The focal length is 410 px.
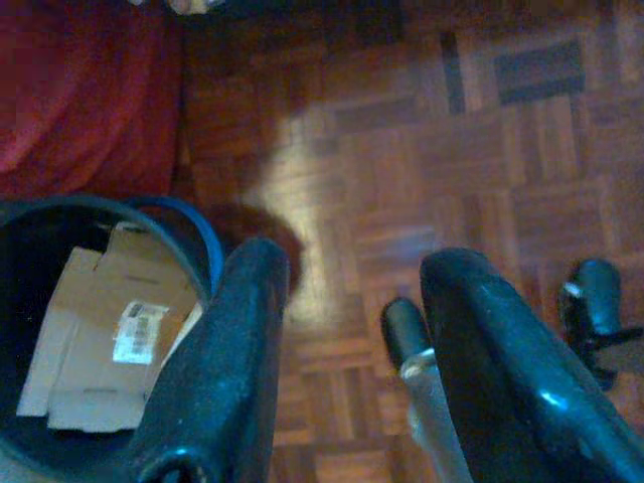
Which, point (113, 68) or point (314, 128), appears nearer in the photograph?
point (113, 68)

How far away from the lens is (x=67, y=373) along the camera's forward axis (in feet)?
1.864

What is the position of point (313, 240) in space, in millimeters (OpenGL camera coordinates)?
(-17, 2, -697)

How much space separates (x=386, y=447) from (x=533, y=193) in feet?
1.607

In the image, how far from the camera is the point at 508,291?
0.073 m

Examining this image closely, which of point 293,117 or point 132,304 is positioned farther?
point 293,117

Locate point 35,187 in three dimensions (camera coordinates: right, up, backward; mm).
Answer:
(-326, 62, -462)

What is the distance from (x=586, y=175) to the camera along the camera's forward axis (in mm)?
618

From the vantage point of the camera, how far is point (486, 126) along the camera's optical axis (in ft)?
2.071

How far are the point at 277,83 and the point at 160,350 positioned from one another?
457 millimetres

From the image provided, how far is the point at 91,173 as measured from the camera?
51.5 cm

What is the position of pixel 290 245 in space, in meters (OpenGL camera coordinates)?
(-0.056, -0.005, -0.699)

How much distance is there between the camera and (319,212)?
690mm

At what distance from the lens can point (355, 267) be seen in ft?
2.255

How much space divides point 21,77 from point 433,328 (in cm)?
47.0

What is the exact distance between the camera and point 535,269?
64.0 cm

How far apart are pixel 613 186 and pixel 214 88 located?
0.648m

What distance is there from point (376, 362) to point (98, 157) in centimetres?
52.1

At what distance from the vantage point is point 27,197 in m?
0.467

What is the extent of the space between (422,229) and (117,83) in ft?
1.581

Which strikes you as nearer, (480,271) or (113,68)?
(480,271)

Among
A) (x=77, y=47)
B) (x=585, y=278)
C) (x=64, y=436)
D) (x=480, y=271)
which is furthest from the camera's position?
(x=585, y=278)

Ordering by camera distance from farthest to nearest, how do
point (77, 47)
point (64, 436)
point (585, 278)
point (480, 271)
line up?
point (585, 278) > point (64, 436) > point (77, 47) > point (480, 271)
